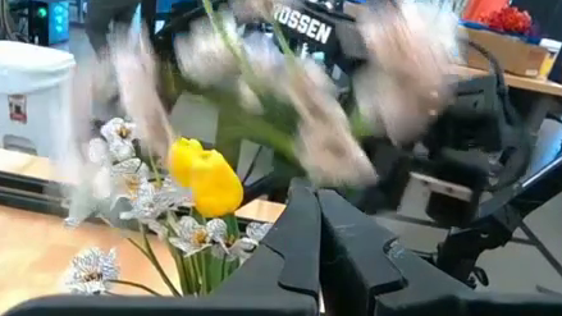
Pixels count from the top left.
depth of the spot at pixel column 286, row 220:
9cm
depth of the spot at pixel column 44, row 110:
246cm
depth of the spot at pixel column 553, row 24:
322cm
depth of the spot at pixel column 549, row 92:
221cm
